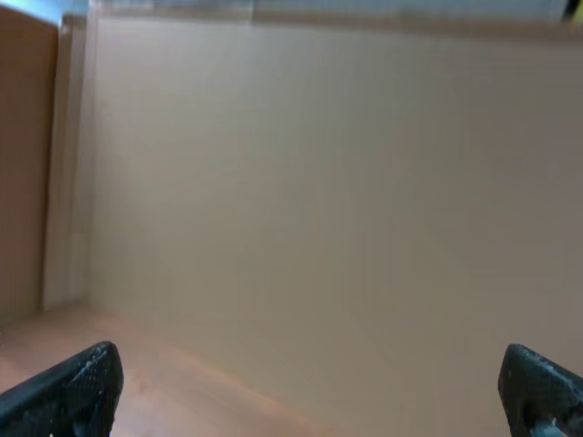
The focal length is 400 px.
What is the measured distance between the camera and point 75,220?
1.050m

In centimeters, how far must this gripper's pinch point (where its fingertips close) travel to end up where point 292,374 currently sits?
76.9

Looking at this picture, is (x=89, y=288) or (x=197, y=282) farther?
(x=89, y=288)

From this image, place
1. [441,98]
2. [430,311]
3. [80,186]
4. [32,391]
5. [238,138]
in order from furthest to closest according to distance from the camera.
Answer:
[80,186] > [238,138] > [430,311] > [441,98] > [32,391]

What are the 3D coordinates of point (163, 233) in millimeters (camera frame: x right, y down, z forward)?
(-299, 36, 941)

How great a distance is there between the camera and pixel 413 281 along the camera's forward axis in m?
0.656

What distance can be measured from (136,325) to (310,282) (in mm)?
543

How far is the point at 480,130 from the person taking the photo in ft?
1.882

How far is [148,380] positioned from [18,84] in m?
0.702

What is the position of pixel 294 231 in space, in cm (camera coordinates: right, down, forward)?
(0.7, 2.4, 76.0)

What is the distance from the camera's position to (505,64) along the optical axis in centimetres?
54.5

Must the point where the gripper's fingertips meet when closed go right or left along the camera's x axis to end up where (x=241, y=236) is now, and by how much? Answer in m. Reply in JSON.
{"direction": "left", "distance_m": 0.108}

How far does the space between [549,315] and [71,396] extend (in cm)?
64.9

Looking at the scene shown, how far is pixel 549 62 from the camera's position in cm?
51.8

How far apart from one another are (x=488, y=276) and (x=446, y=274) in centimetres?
6.4

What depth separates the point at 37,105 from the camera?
92.4cm

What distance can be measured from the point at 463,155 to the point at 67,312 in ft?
3.371

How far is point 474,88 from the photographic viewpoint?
57.0cm

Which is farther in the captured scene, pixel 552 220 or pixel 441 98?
pixel 441 98

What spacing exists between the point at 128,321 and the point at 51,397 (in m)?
1.083

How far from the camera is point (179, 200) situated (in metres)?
0.902

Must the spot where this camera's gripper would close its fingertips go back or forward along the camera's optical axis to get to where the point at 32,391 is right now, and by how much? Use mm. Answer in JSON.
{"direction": "back", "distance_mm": 25}

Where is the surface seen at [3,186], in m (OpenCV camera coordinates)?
(-0.643, -0.072, 0.905)

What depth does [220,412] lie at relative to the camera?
78.8cm

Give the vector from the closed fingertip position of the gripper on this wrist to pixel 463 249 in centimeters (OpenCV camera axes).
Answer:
(26.7, 1.4, 51.3)

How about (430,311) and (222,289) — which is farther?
(222,289)

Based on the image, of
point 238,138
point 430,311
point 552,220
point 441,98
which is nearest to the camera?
point 552,220
